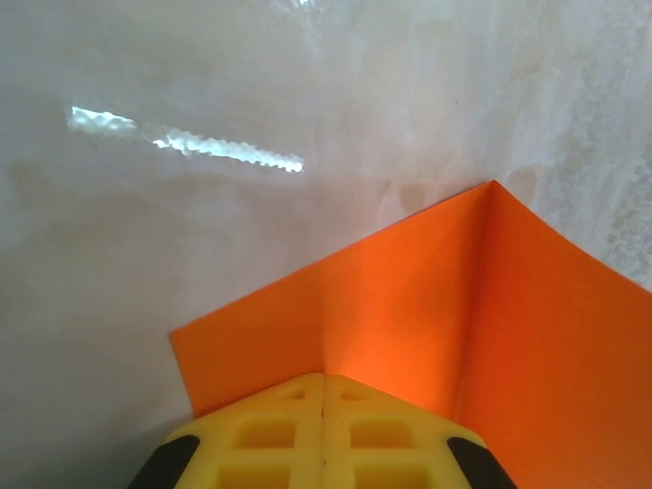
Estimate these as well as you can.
Tell me how far into the scene the spot at pixel (475, 313) sits, measured from the camera. Report lengths in inches. 5
i need the depth for the spot at pixel (382, 438)
Report lengths in inches. 3
Tell me the distance from the viewpoint to the spot at pixel (456, 384). Report lengths in inches. 6
Please report the distance between the lens and the spot at pixel (384, 49). Report lengths in inches. 3
From this vantage point, how far off is the spot at pixel (365, 105) (inches)? 3
Taking depth into account, what's the distance between the spot at pixel (382, 438) and the spot at pixel (456, 384) (inches)? 3
What's the z-distance of the spot at pixel (246, 397) from the camera (inches)? 3
